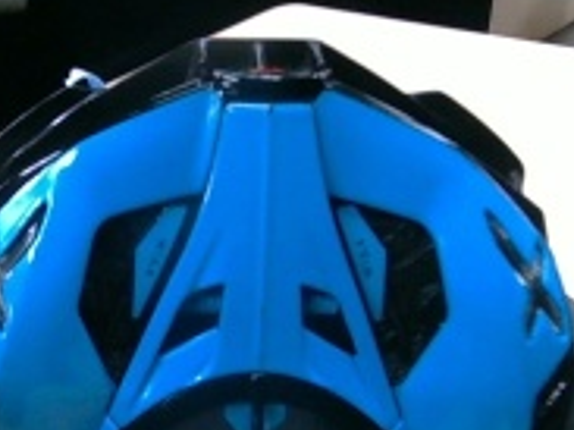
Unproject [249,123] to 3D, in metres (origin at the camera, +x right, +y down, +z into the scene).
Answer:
(-0.004, -0.008, 0.064)

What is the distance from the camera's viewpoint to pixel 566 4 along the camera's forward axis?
2062 mm

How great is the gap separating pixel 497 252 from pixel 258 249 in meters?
0.024

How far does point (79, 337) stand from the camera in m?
0.065

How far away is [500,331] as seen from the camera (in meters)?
0.073

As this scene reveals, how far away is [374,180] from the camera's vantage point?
6.8 centimetres

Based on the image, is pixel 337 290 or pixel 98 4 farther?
pixel 98 4

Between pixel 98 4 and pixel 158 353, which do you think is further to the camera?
pixel 98 4

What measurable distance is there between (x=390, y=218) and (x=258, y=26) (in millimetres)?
619

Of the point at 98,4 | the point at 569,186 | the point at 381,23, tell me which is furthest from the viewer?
the point at 98,4

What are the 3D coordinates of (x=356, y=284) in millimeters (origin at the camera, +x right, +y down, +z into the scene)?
(6, 7, 68)

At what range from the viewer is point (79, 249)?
64 mm

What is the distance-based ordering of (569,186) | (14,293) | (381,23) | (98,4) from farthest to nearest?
(98,4) → (381,23) → (569,186) → (14,293)

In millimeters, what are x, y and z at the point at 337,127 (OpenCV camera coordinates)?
(4, -8, 66)

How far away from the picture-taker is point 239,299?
0.214 feet

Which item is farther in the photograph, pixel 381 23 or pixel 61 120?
pixel 381 23

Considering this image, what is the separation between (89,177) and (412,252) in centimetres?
3.2

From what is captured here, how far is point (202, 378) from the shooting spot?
0.213 feet

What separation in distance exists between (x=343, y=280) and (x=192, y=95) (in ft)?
0.075

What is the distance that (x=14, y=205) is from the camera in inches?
2.56

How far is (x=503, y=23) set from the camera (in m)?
1.876

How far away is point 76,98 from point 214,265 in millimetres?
22
